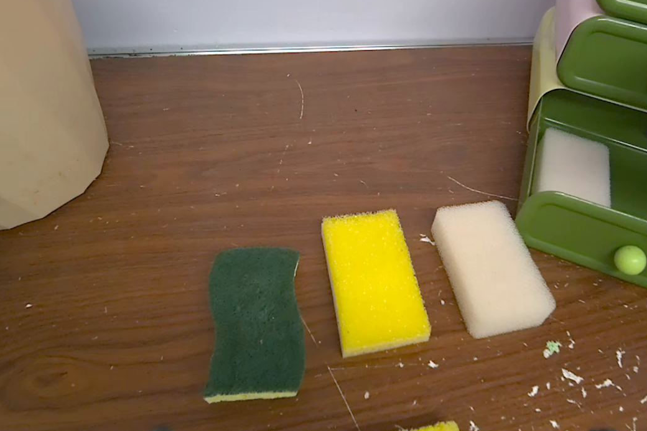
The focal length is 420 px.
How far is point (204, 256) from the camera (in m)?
0.363
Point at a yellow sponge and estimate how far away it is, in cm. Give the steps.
Position in the image: (374, 286)
Edges: (365, 213), (387, 349)
Apparent size = sqrt((387 - 365)^2 + (349 - 213)^2) = 138 px
Physical size ≈ 11.2 cm
Distance = focal length * physical size / apparent size = 420 * 11.2 / 138 = 34.1 cm
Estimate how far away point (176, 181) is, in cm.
40.8
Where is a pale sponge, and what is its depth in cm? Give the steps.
Position in the image: (503, 296)
Edges: (469, 204), (516, 330)
Apparent size = sqrt((516 - 469)^2 + (330 - 204)^2) = 134 px
Physical size ≈ 11.3 cm
Distance = focal length * physical size / apparent size = 420 * 11.3 / 134 = 35.4 cm
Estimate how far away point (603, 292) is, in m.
0.388
